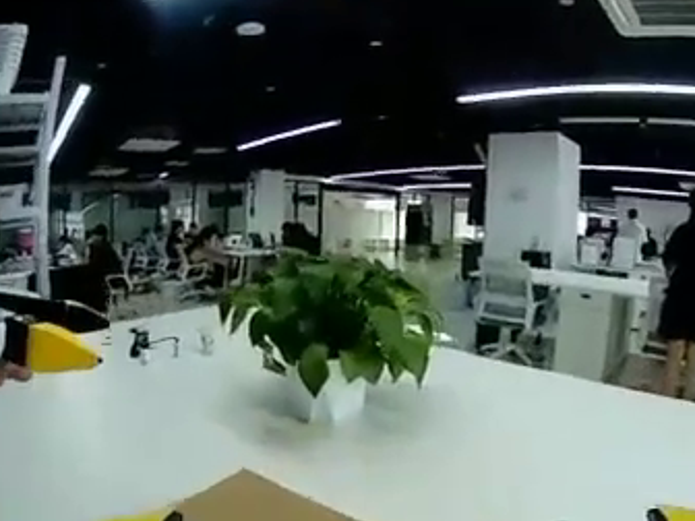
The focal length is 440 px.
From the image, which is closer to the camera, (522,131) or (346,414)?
(346,414)

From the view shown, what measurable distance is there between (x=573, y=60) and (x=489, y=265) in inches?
77.10

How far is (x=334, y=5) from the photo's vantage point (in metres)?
2.76

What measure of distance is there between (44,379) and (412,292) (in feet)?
3.17

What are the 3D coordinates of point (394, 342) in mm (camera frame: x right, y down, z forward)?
(70, 124, 655)

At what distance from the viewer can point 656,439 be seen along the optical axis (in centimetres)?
57.4

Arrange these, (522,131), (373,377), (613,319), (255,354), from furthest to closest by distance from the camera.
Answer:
1. (522,131)
2. (613,319)
3. (255,354)
4. (373,377)

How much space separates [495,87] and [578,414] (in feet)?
13.09

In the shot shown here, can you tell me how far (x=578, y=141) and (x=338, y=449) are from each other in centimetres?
619.6

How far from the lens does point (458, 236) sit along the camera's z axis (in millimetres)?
5686

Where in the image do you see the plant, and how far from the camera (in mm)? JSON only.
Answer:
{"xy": [331, 321], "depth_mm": 664}

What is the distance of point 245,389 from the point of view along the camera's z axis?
89.2cm

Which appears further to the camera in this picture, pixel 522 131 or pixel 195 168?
pixel 195 168

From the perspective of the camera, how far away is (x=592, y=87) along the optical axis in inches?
132.54

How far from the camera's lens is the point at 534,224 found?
534.5 centimetres

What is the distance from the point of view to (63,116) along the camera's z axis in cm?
421.5

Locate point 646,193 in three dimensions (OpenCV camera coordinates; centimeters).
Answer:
(411.5, -110.7, 505.2)

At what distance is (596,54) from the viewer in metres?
2.86
